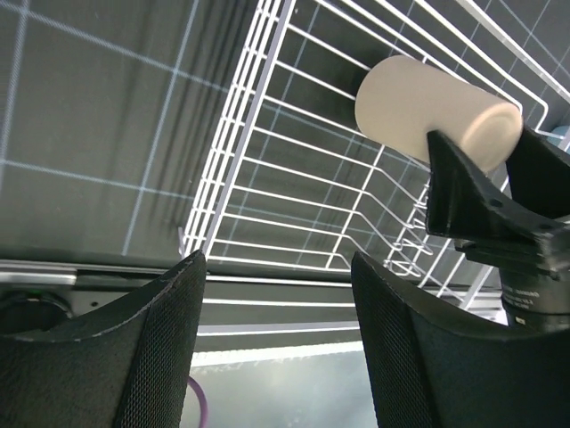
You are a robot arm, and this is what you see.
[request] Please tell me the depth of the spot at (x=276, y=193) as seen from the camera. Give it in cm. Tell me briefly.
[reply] It's about 38.9 cm away.
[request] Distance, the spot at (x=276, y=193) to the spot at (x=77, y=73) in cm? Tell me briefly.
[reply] My estimate is 21.2 cm.
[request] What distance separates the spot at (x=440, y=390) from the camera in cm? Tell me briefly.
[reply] Roughly 6.7 cm from the viewpoint.
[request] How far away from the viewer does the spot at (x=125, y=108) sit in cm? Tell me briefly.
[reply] About 28.5 cm from the camera.
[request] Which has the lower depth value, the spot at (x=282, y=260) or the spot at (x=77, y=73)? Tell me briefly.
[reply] The spot at (x=77, y=73), I think.
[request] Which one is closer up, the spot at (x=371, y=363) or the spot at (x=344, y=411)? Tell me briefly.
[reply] The spot at (x=371, y=363) is closer.
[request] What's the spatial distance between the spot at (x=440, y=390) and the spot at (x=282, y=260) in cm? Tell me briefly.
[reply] 37.3 cm or so.
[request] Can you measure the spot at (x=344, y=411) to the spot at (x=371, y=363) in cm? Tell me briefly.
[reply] I'd say 67.0 cm.
